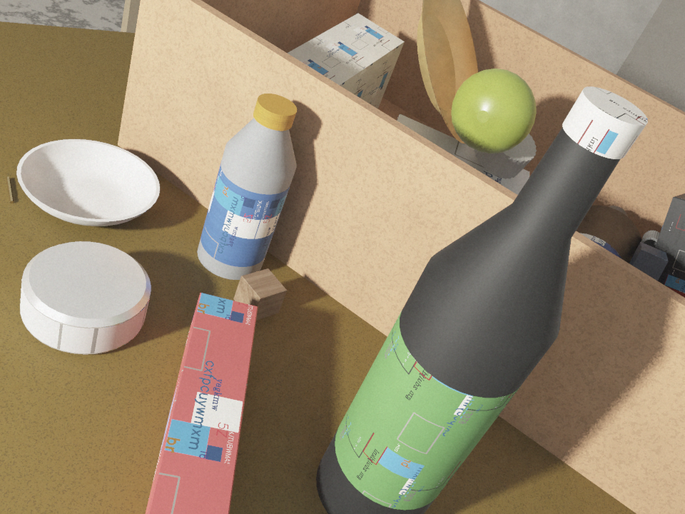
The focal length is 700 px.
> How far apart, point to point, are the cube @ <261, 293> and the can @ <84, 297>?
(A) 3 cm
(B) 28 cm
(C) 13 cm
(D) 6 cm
C
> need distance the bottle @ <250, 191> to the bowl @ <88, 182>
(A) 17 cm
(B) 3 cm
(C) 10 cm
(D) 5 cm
A
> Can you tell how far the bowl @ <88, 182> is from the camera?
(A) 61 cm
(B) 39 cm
A
